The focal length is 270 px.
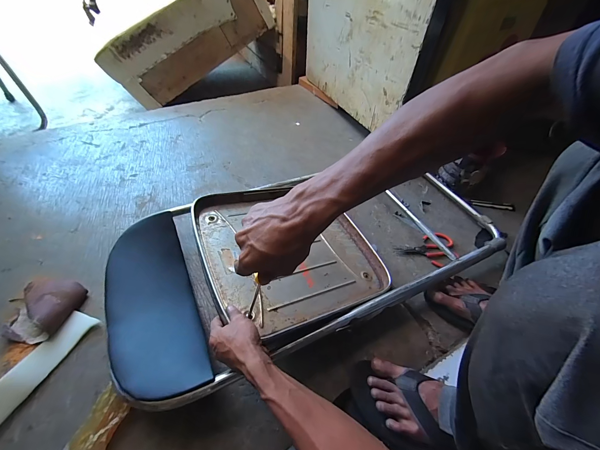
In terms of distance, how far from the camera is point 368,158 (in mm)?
260

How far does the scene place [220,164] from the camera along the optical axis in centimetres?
87.9

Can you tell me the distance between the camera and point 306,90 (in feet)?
3.871

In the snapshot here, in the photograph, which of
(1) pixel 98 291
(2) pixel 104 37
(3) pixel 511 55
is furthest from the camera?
(2) pixel 104 37

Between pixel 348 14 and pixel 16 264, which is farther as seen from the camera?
pixel 348 14

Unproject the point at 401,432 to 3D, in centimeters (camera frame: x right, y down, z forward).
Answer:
(16.8, 34.4, 44.4)

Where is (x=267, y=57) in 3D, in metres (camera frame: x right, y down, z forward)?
(-0.168, -0.871, 1.389)

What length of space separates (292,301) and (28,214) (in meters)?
0.753

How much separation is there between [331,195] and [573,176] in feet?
0.954

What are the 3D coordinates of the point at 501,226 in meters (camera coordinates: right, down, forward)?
(0.594, 0.004, 0.788)

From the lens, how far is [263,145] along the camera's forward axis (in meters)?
0.956

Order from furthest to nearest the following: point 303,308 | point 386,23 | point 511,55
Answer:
1. point 386,23
2. point 303,308
3. point 511,55

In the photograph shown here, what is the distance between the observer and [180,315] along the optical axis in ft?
1.788

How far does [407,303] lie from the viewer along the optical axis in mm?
624

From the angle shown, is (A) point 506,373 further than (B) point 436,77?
No

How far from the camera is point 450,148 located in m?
0.254

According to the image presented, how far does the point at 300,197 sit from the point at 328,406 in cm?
27.5

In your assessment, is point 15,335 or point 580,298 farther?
point 15,335

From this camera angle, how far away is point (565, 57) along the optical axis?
0.672 ft

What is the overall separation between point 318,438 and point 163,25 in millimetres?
1362

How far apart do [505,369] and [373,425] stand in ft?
1.130

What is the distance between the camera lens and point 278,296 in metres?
0.526

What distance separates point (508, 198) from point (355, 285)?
610 mm
